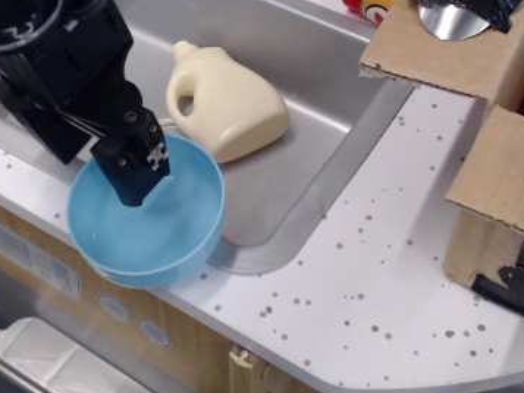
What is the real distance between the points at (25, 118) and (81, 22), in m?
0.074
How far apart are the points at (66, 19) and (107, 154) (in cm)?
5.9
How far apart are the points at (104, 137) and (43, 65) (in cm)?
4.3
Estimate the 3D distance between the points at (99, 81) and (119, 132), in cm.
2.4
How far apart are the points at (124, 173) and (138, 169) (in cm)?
2.2
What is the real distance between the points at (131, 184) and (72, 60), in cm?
6.2
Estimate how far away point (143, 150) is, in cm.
37.4
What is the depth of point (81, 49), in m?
0.369
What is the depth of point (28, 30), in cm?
34.1
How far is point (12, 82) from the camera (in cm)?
41.0
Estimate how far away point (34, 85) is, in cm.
37.2
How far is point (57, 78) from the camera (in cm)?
36.5
